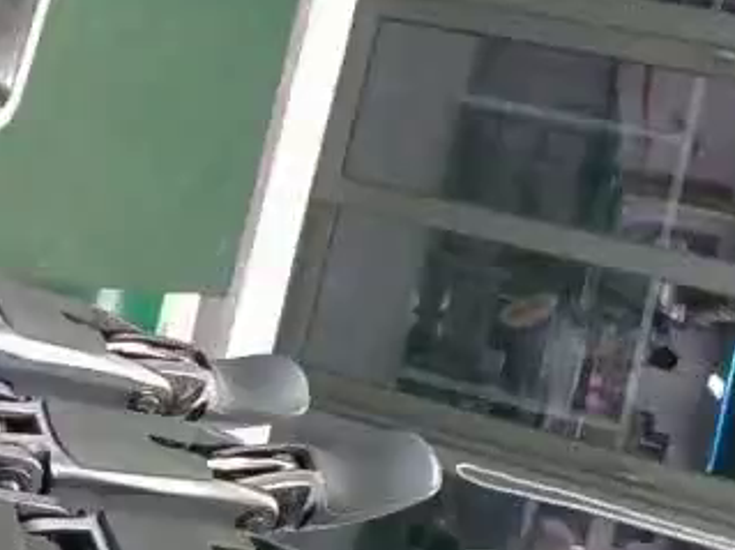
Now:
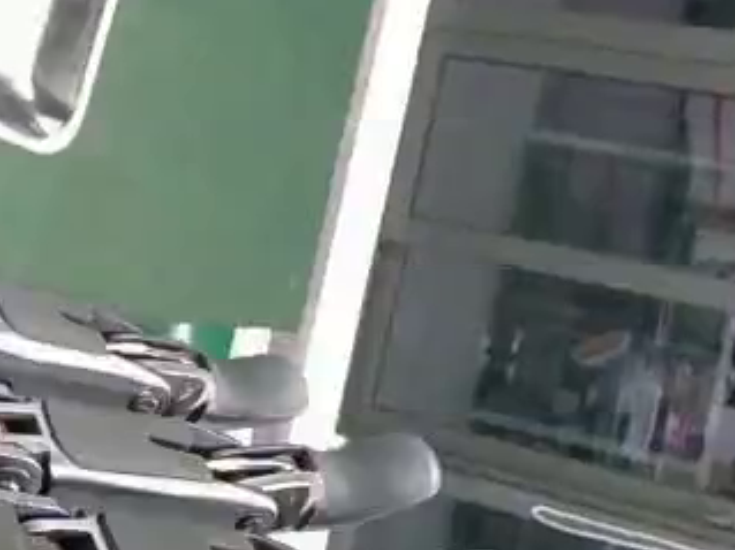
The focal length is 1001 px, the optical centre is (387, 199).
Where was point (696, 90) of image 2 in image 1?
[626, 60]
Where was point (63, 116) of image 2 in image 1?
[1, 98]
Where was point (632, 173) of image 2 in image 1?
[562, 139]
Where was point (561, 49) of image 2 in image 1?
[496, 14]
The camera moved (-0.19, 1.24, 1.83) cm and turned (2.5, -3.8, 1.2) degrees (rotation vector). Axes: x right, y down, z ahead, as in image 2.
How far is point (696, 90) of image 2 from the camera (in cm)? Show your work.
Match in image 1: (626, 60)
Lens distortion: small
Corrected for the turn = (626, 60) rotated by (-2.5, 3.8, -1.2) degrees = (693, 96)
Parallax in y = 96 - 90 = 6 px, too small to triangulate
Estimated depth ≈ 295.6 cm
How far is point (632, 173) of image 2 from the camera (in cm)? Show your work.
Match in image 1: (562, 139)
Lens distortion: small
Corrected for the turn = (562, 139) rotated by (-2.5, 3.8, -1.2) degrees = (630, 178)
Parallax in y = 178 - 173 = 5 px, too small to triangulate
Estimated depth ≈ 298.2 cm
